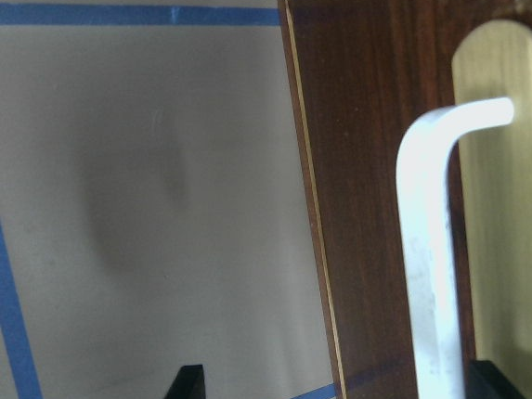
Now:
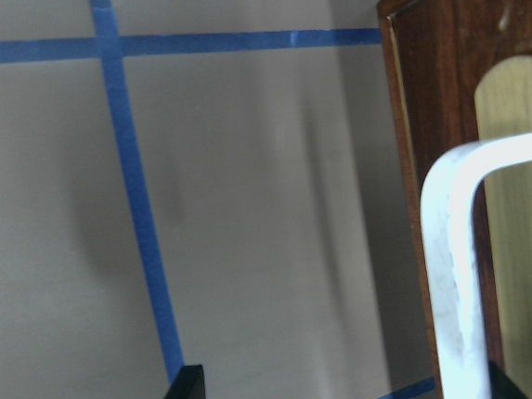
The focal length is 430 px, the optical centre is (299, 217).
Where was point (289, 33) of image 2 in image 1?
[168, 9]
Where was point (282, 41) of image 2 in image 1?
[161, 17]
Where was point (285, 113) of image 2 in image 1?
[163, 97]
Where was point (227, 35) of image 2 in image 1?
[94, 7]
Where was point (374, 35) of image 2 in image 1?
[271, 16]
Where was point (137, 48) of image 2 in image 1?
out of view
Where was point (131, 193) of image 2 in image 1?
out of view
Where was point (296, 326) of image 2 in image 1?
[175, 329]
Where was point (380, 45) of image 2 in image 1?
[278, 27]
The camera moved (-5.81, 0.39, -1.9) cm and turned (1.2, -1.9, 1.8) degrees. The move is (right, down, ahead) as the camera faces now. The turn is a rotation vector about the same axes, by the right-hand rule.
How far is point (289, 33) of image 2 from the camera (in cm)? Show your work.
Same point in image 1: (168, 9)
Lens distortion: small
Corrected for the turn = (168, 9) rotated by (-1.2, 1.9, -1.8) degrees = (178, 26)
Shift in x = 178 − 289 = -111 px
Pixels from centre = 178 − 299 = -121 px
Depth = (focal length × move right − pixels from centre × move ahead) / shift = (430 × (-5.81) − (-121) × (-1.9)) / (-111) = (-2498.3 − 229.9) / (-111) = -2728.2 / (-111) = 24.6 cm
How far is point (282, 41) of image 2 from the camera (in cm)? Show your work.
Same point in image 1: (161, 17)
Lens distortion: small
Corrected for the turn = (161, 17) rotated by (-1.2, 1.9, -1.8) degrees = (172, 34)
Shift in x = 172 − 282 = -110 px
Pixels from centre = 172 − 299 = -127 px
Depth = (focal length × move right − pixels from centre × move ahead) / shift = (430 × (-5.81) − (-127) × (-1.9)) / (-110) = (-2498.3 − 241.3) / (-110) = -2739.6 / (-110) = 24.9 cm
